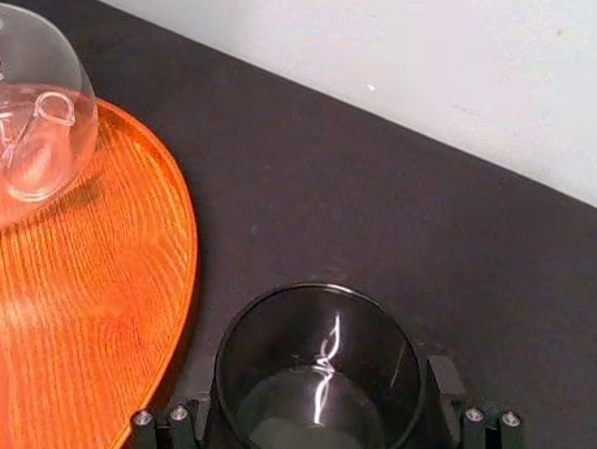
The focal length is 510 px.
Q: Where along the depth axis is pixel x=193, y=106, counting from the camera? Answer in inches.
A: 14.3 in
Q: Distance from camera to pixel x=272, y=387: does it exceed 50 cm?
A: No
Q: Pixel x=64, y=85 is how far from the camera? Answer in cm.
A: 25.9 cm
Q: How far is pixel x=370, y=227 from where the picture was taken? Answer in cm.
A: 28.7 cm
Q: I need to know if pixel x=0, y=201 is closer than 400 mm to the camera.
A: Yes
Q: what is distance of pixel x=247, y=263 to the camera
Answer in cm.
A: 26.6 cm
